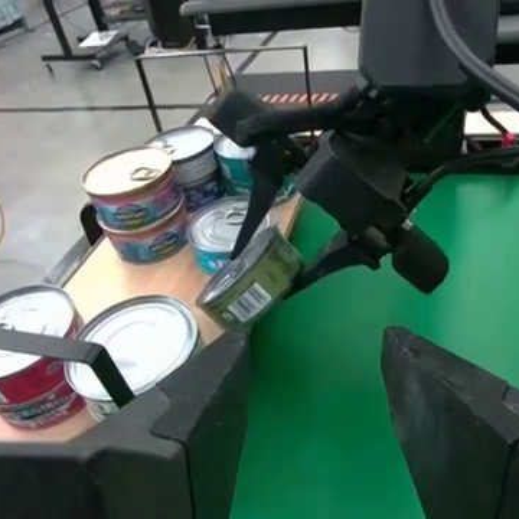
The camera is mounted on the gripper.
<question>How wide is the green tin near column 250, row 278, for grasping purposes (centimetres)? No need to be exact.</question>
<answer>Approximately 5 centimetres.</answer>
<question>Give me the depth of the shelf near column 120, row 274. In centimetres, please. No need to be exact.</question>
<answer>Approximately 45 centimetres.</answer>
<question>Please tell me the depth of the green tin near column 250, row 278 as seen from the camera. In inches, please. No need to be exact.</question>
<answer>Approximately 13 inches.</answer>
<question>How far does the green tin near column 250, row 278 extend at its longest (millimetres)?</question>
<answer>Approximately 76 millimetres.</answer>
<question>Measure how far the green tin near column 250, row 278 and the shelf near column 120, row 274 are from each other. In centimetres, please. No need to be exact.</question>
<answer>Approximately 19 centimetres.</answer>
